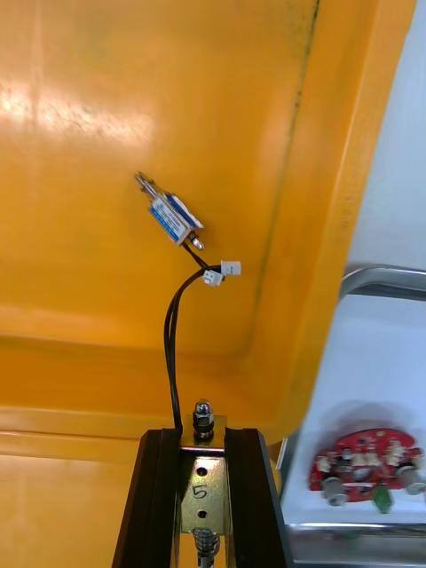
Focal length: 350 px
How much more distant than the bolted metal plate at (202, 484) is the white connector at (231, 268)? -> ~5.2 in
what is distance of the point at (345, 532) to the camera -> ~11.9 in
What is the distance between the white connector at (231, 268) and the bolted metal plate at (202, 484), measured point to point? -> ~5.8 in
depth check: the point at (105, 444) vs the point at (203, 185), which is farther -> the point at (203, 185)
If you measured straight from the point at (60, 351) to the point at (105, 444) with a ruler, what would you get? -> ~2.8 in
